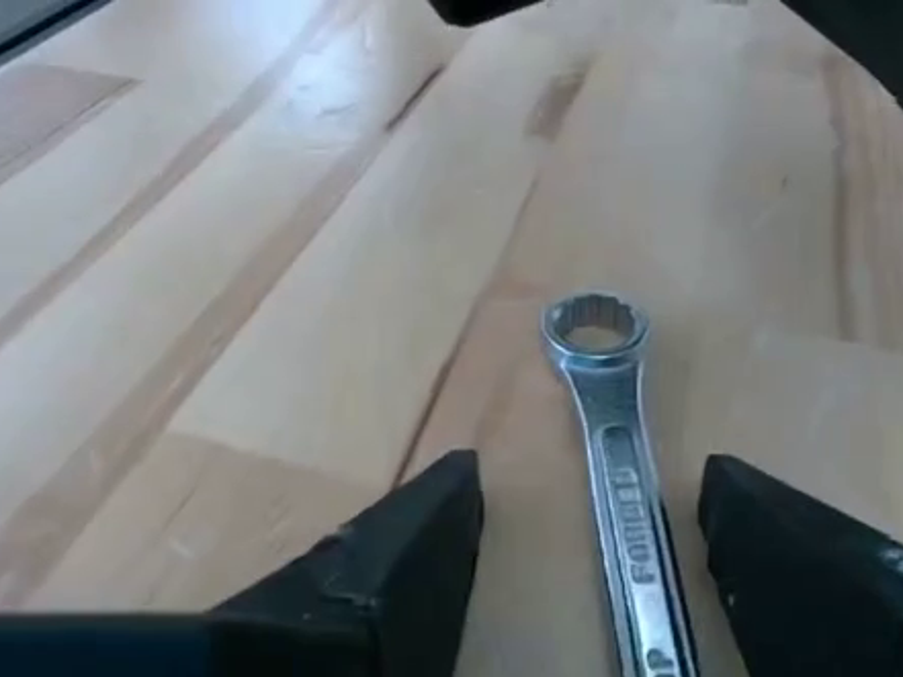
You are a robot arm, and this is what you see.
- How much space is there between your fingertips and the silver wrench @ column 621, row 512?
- Roughly 13 millimeters.
